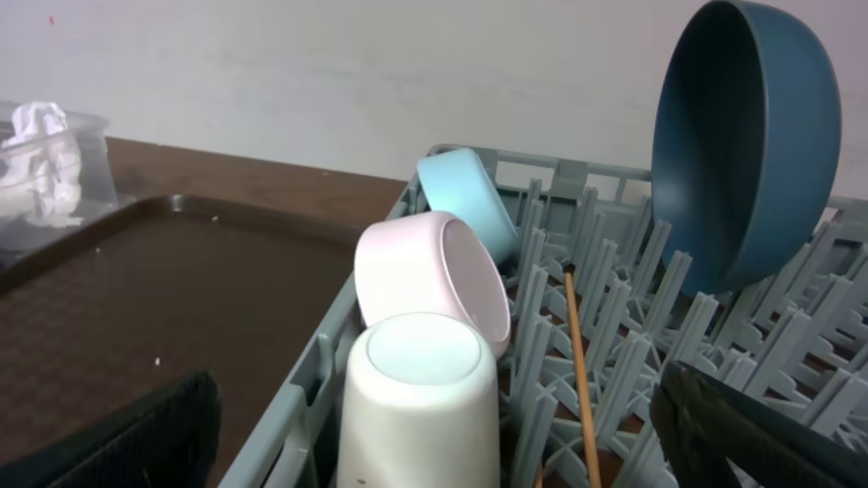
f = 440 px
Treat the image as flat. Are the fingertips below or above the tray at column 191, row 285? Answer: Below
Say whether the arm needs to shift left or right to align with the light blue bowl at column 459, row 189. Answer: Right
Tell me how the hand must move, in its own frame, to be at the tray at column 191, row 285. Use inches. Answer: Left by 8.4 in / down by 5.0 in / forward by 10.4 in
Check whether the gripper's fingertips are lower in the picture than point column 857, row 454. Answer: No
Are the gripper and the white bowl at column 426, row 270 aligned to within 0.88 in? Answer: No
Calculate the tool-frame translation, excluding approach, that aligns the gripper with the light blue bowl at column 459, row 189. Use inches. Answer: Right by 0.8 in / down by 1.3 in
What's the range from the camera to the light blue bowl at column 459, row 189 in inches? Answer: About 13.3 in
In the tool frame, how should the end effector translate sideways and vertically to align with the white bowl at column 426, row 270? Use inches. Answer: Left by 0.1 in / down by 1.7 in
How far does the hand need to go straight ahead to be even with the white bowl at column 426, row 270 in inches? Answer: About 5.5 in
